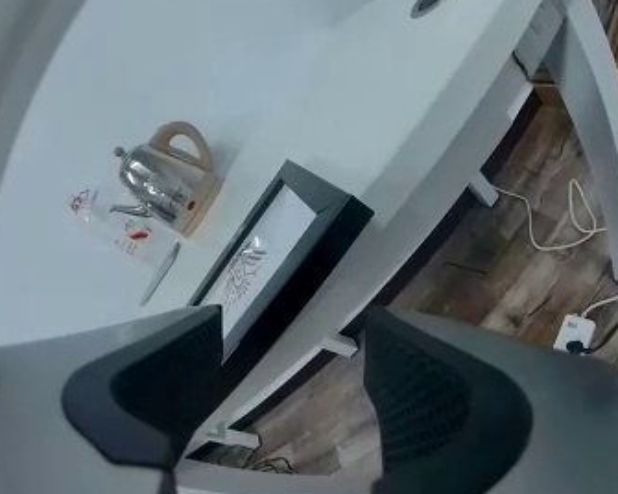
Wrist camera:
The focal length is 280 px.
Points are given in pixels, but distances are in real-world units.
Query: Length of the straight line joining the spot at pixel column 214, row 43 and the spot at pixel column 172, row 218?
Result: 15.9 inches
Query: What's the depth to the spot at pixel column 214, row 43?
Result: 19.3 inches
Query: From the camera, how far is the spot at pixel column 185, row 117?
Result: 22.3 inches
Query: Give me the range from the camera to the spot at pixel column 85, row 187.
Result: 23.3 inches
